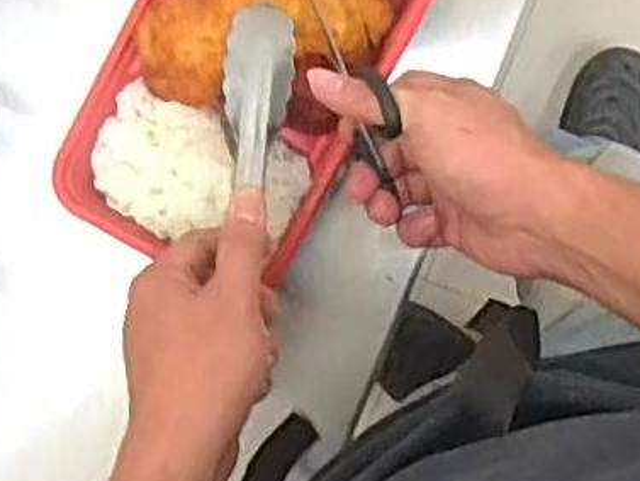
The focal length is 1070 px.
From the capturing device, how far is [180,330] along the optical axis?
0.451m

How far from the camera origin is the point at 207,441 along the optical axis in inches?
17.18

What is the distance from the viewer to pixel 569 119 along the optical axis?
1.304 metres

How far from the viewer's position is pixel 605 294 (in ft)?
1.479

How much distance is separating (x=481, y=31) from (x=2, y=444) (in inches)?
14.81

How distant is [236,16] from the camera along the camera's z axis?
21.51 inches

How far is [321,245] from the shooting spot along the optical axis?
24.49 inches

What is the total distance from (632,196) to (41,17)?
16.66 inches

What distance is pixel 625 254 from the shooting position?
0.429 meters

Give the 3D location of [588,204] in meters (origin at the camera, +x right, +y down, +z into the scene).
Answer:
(0.110, -0.015, 0.438)

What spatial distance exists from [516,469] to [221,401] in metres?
0.160

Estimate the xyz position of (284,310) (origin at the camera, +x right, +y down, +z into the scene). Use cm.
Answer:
(-2.1, 4.1, 62.8)

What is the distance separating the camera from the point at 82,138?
0.580 metres

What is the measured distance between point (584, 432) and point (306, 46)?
273 millimetres

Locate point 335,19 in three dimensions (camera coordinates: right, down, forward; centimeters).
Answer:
(0.8, -11.5, 55.3)

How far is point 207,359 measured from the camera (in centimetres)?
44.6
